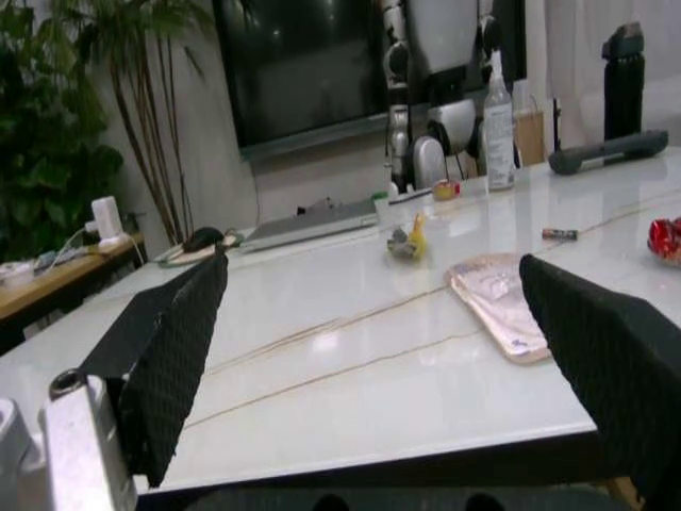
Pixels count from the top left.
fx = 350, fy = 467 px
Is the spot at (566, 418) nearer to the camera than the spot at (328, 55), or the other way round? the spot at (566, 418)
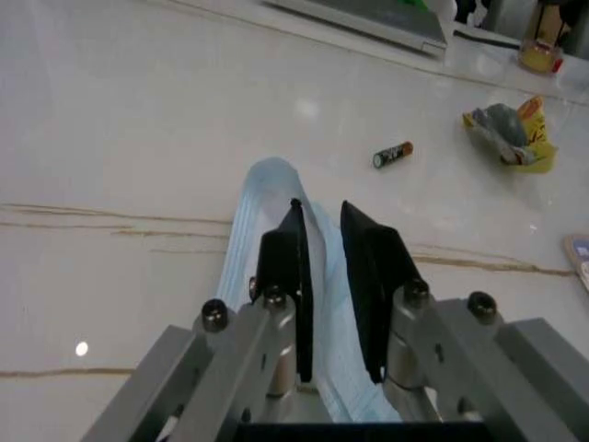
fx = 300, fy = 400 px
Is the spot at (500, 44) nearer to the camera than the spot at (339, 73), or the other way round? the spot at (339, 73)
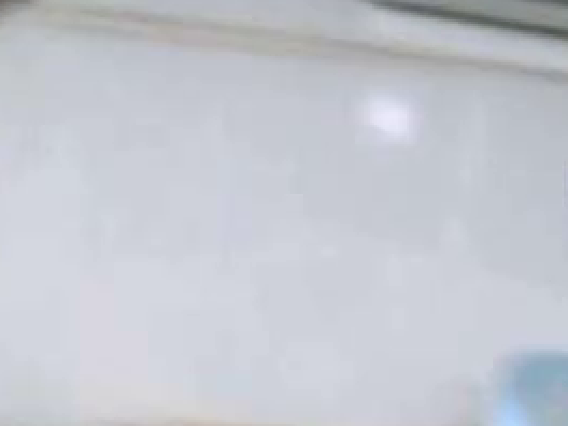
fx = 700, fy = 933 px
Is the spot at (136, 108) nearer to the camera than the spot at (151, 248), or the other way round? the spot at (151, 248)
